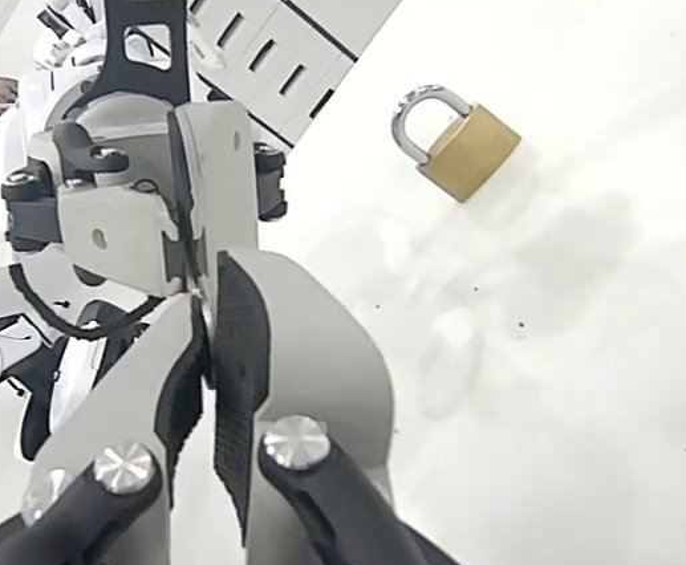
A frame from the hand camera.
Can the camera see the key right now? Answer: no
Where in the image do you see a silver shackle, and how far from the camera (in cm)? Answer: <400, 117>, 34.5 cm
